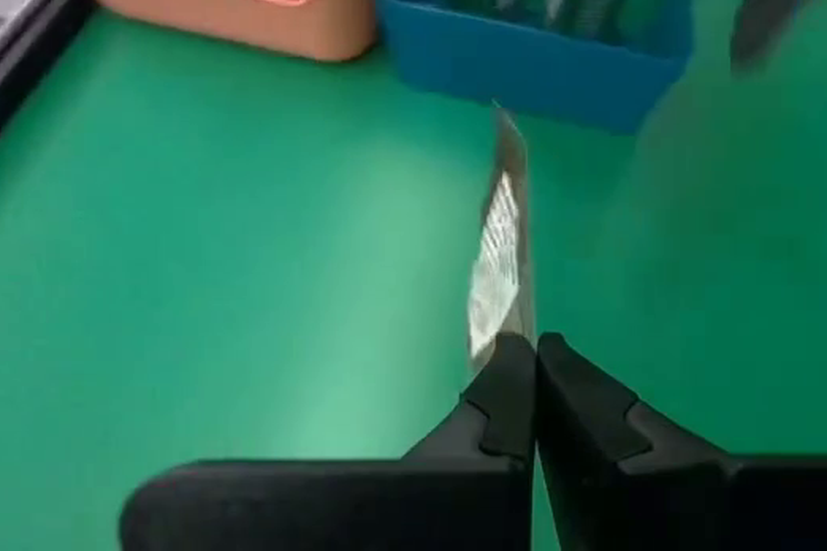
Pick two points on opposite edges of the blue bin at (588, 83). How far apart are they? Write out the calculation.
Actual span ≈ 17.8 cm
Opposite edges: (393, 57), (688, 57)
Span in the image = 688 − 393 = 295 px
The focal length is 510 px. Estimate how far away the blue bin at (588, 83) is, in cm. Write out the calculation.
Depth = focal length × actual span / span in the image = 510 × 17.8 / 295 = 30.8 cm
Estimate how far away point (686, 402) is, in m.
0.265
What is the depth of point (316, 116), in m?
0.321
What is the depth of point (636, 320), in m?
0.285
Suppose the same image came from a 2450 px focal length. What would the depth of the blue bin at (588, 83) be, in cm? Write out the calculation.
Depth = focal length × actual span / span in the image = 2450 × 17.8 / 295 = 147.8 cm
